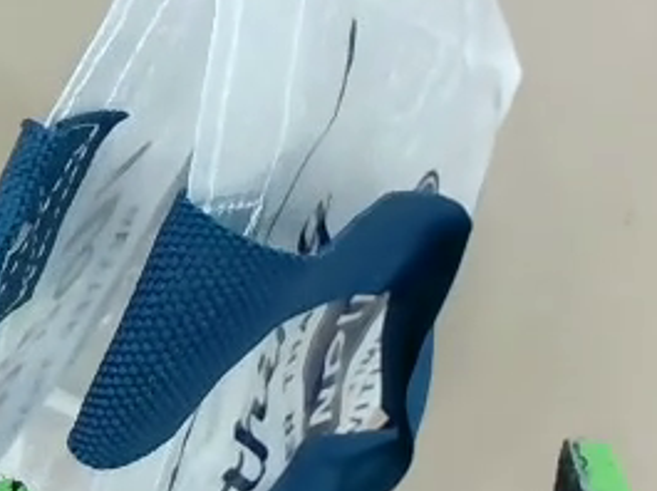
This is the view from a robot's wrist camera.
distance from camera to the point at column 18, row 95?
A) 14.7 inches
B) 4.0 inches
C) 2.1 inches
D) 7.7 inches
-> A) 14.7 inches
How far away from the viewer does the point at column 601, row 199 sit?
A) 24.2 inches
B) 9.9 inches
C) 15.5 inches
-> C) 15.5 inches
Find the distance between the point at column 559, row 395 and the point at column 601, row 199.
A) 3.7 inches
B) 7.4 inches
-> A) 3.7 inches
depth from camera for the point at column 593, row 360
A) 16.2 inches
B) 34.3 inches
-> A) 16.2 inches
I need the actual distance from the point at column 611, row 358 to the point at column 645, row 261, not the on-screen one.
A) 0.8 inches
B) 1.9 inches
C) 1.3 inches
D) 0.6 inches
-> B) 1.9 inches
